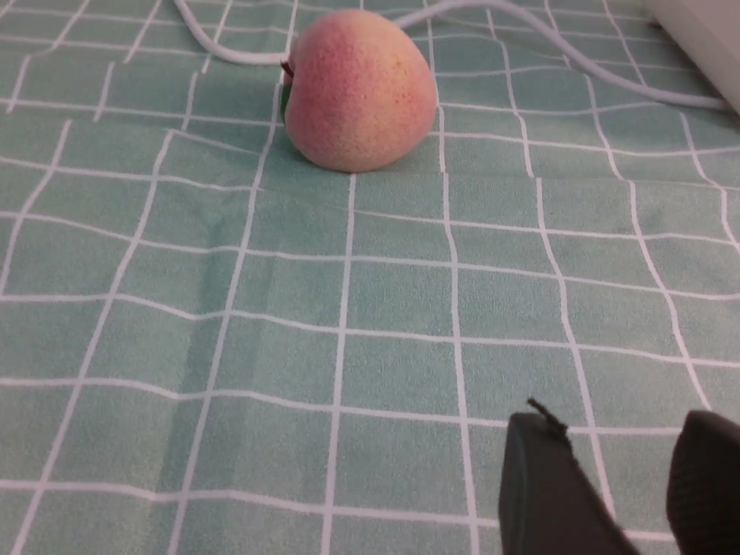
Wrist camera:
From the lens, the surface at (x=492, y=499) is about 22.0 centimeters away.
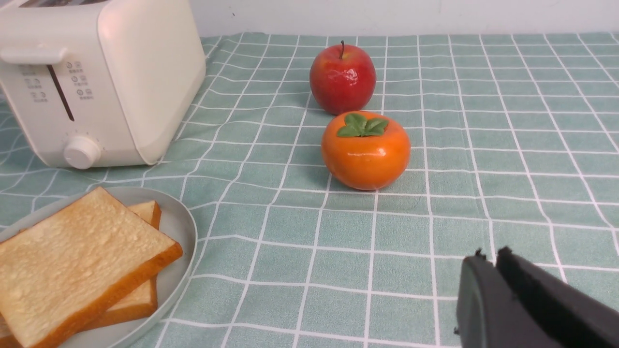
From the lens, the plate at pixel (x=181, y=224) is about 39.8 centimeters away.
